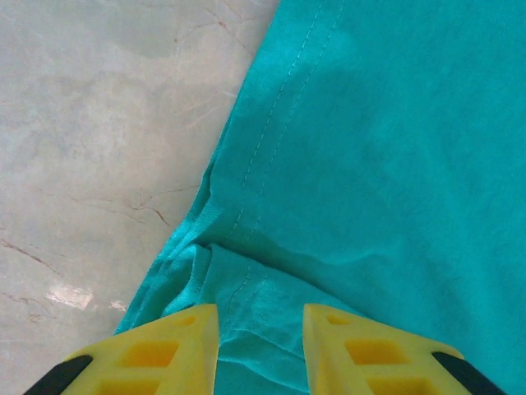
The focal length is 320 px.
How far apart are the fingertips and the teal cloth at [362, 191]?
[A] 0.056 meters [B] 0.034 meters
[A]
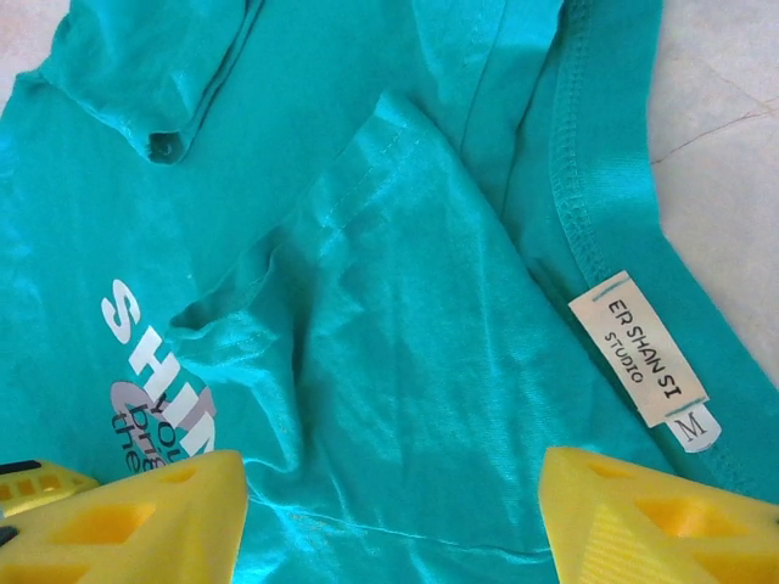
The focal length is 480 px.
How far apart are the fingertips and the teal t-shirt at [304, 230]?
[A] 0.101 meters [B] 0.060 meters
[A]
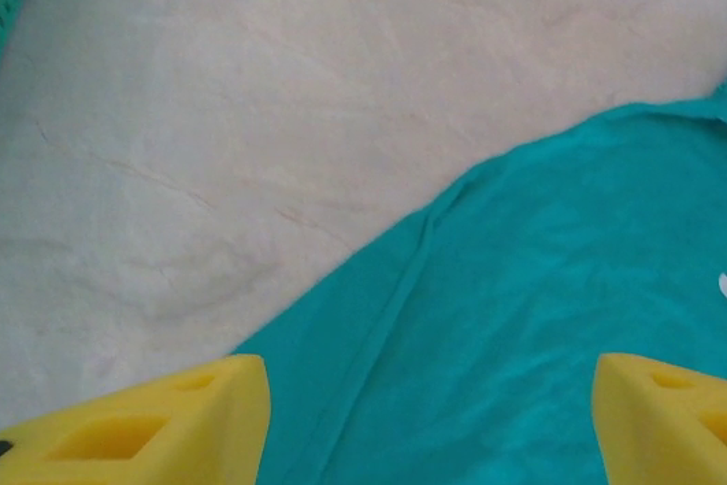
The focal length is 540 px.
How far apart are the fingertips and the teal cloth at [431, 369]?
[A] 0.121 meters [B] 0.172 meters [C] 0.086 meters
[B]
